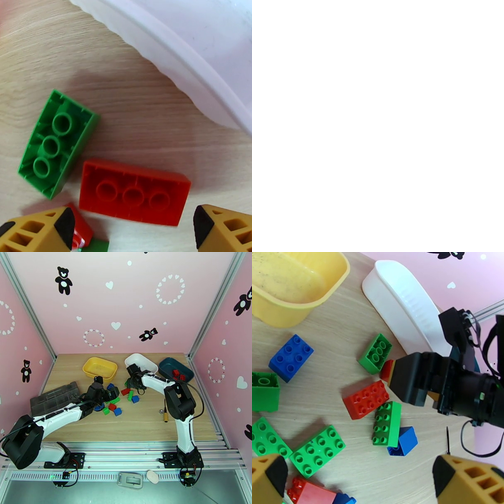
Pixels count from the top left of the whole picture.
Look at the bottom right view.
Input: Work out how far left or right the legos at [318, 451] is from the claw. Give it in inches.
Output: left 1.8
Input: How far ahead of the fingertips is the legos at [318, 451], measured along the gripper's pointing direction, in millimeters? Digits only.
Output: 61
